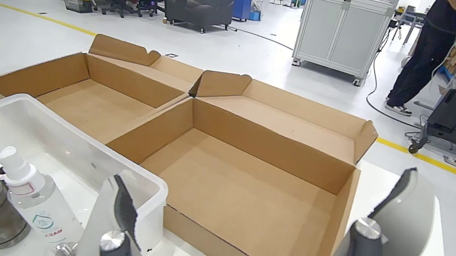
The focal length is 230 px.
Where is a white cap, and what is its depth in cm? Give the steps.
Position in the image: (23, 179)
Edges: (6, 184), (27, 163)
Apparent size = √((27 − 6)² + (184 − 163)²) = 30 px
Actual size ≈ 2.5 cm
Distance = focal length × actual size / apparent size = 230 × 2.5 / 30 = 19.2 cm
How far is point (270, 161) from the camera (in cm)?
42.5
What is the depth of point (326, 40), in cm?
244.2
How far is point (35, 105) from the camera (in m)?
0.310
